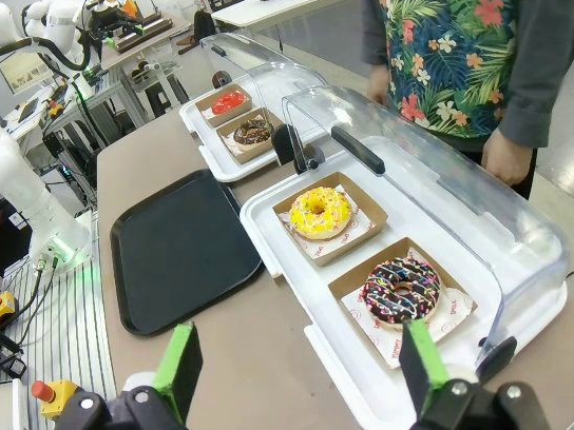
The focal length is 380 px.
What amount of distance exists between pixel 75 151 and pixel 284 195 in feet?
7.238

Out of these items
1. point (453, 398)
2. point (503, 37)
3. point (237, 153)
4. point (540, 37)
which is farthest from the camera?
point (237, 153)

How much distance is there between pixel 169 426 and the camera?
9.6 centimetres

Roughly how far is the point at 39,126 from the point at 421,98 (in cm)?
229.5

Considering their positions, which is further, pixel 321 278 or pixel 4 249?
pixel 4 249

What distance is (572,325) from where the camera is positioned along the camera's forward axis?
1.165 feet

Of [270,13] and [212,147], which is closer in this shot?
[212,147]

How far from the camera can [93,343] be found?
758 millimetres

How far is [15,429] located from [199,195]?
2.025ft

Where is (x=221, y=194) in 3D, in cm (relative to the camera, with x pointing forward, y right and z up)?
(73.0, -12.8, 4.0)

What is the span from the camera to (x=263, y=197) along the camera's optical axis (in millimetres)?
646

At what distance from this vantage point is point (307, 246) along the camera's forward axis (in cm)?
56.2

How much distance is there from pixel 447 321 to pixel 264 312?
245mm

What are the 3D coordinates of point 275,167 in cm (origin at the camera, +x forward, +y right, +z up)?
(73.4, -2.1, 9.3)

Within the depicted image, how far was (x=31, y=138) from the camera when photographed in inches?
78.70

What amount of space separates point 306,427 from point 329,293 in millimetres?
181

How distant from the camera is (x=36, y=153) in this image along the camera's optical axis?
82.74 inches

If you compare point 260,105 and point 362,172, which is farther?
point 260,105

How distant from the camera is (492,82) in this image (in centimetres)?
52.4

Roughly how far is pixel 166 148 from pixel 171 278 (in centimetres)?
44.5

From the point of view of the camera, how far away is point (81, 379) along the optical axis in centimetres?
68.9

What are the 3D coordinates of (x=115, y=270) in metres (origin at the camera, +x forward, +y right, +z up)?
(0.657, -0.319, -0.103)

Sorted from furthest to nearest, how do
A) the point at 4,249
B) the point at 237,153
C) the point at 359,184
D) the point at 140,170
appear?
the point at 4,249 > the point at 140,170 > the point at 237,153 > the point at 359,184
